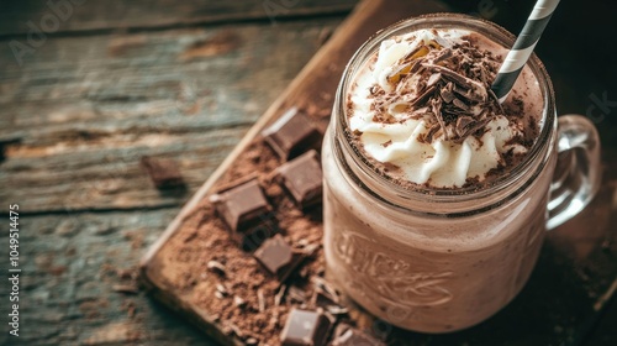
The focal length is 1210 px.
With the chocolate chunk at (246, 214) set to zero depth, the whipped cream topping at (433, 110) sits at -4 inches.
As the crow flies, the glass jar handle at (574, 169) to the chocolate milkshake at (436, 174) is 4 inches.
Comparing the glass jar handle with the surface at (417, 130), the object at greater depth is the glass jar handle.
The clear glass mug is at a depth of 16 inches.
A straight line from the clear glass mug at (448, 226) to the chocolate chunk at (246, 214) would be 5 inches long.
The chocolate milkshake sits 16 inches from the camera.
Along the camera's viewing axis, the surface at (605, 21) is 21 inches out.
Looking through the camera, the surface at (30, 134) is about 22 inches away.
